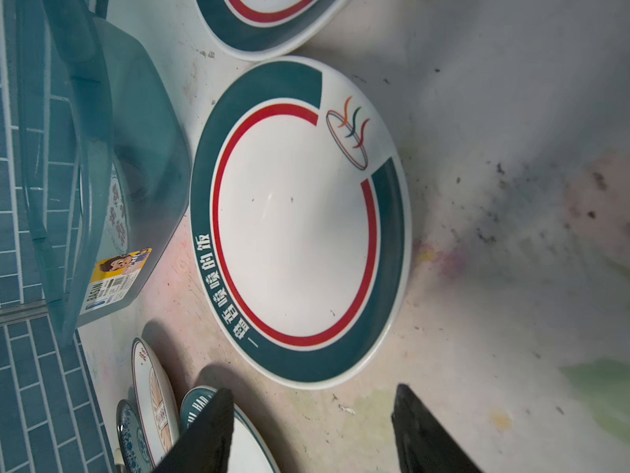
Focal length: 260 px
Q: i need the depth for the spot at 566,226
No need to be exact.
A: 10 cm.
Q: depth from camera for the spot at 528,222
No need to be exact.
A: 11 cm.
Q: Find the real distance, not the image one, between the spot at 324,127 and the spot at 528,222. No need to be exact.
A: 10 cm.
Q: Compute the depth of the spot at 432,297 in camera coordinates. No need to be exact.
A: 13 cm.
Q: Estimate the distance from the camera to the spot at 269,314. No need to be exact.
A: 19 cm.
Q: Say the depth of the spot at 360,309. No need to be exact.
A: 14 cm.
